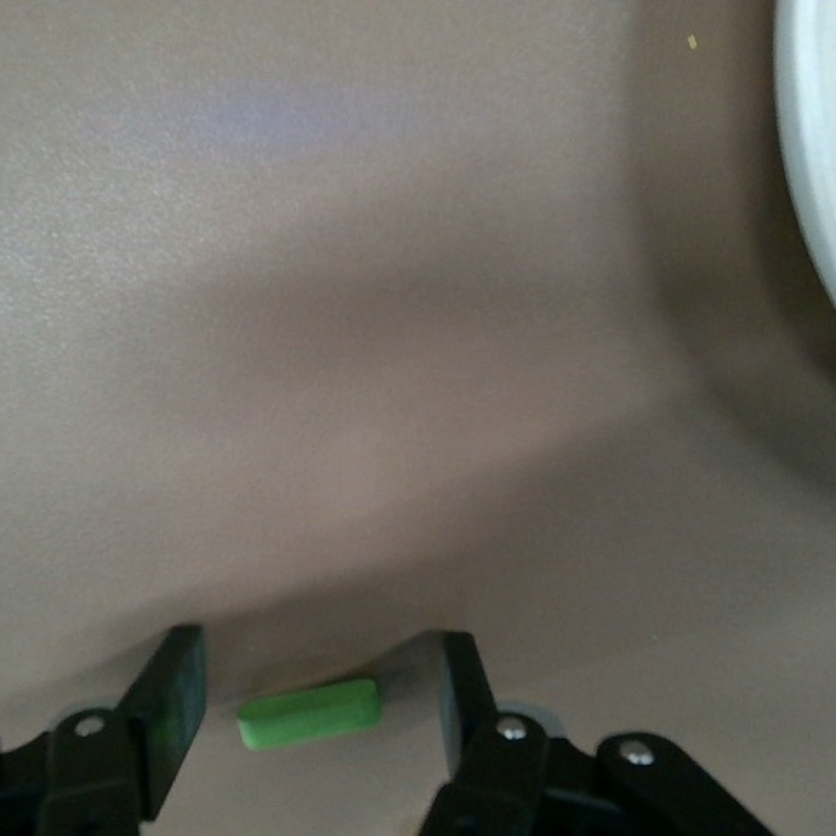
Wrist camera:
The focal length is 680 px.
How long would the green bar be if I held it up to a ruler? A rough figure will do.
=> 3 cm.
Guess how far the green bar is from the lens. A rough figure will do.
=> 15 cm.
